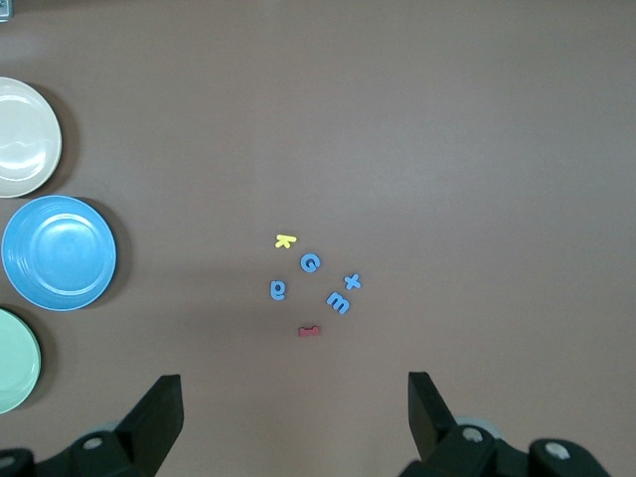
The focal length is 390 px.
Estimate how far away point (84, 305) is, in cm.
65.4
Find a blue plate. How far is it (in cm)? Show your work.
Position in the image: (59, 252)
Endpoints: (58, 196), (58, 310)
Size in pixels = 310 - 196 = 114 px
Physical size ~ 19.8 cm
Distance from the camera = focal length * physical size / size in pixels = 390 * 19.8 / 114 = 67.7 cm
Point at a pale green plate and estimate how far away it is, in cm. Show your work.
Position in the image: (15, 359)
Endpoints: (20, 319), (20, 403)
Size in pixels = 403 - 319 = 84 px
Physical size ~ 15.2 cm
Distance from the camera = focal length * physical size / size in pixels = 390 * 15.2 / 84 = 70.6 cm
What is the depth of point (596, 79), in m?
0.623
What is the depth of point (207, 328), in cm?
68.0
